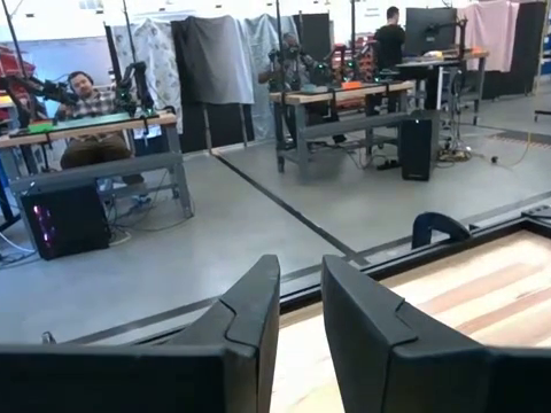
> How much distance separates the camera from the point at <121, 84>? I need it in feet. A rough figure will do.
10 ft
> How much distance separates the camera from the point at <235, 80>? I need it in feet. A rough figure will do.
17 ft
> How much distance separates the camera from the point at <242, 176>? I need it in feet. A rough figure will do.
14 ft
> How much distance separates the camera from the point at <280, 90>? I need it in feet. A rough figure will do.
12 ft
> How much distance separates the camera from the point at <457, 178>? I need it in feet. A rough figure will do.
12 ft
